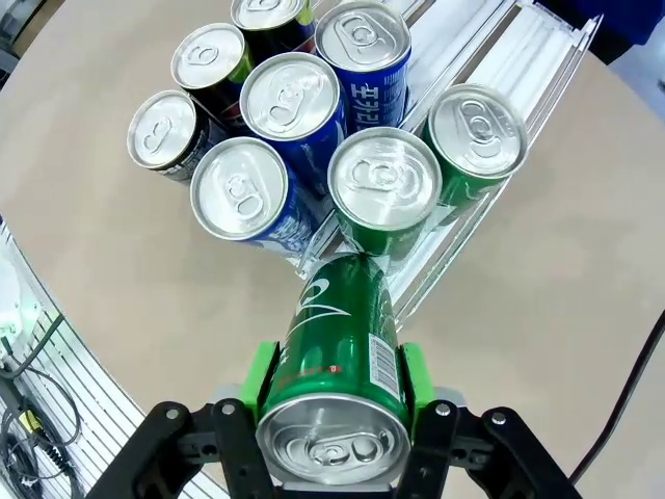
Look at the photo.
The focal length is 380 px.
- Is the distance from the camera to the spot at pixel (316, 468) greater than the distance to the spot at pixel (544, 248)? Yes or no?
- No
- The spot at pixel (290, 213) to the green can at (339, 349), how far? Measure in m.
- 0.092 m
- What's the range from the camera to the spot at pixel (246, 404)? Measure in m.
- 0.107 m
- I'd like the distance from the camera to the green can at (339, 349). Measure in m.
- 0.117 m
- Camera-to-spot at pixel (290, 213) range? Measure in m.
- 0.190 m
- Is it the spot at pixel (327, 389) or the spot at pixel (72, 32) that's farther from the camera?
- The spot at pixel (72, 32)
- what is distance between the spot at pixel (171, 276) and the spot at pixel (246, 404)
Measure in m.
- 0.260 m
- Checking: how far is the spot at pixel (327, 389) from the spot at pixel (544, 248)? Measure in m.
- 0.270 m
